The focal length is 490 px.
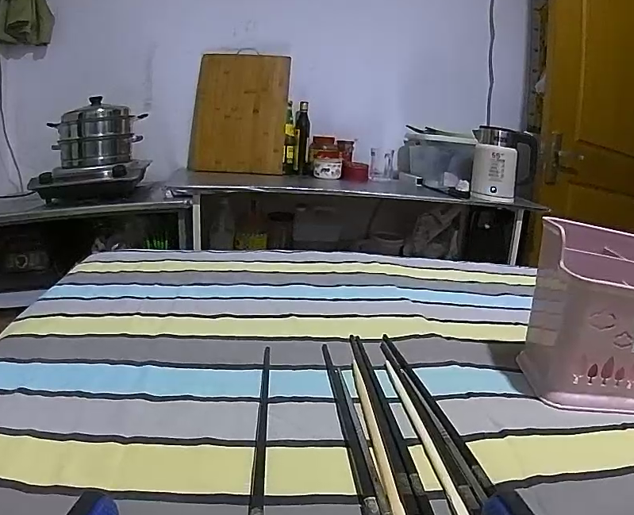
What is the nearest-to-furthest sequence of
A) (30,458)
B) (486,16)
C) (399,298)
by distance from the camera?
(30,458), (399,298), (486,16)

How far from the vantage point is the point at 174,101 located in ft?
5.401

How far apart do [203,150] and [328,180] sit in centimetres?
44.7

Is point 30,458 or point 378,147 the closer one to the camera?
point 30,458

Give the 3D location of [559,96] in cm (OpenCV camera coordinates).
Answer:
(84.0, -60.5, 151.0)

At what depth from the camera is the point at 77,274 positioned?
1.975ft

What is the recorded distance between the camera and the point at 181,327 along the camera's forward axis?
454 mm

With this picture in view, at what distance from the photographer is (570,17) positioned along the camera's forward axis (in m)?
1.433

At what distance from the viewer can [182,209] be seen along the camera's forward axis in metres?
1.295

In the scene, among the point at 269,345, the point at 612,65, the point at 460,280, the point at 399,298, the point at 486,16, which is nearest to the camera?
the point at 269,345

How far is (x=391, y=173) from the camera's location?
179.0cm

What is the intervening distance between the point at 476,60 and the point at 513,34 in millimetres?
233

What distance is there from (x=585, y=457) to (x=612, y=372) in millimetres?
94

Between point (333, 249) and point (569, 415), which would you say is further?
point (333, 249)

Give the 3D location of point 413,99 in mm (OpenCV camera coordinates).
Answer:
(368, -620, 1798)

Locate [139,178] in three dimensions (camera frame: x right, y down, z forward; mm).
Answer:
(-488, -236, 1293)

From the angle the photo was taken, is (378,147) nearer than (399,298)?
No

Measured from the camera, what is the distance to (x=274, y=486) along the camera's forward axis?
25.4cm

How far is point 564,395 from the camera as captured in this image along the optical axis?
1.159 feet

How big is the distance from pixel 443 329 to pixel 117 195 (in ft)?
3.532

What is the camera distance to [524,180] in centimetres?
146.4

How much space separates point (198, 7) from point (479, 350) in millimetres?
1617

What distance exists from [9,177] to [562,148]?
1.964 meters
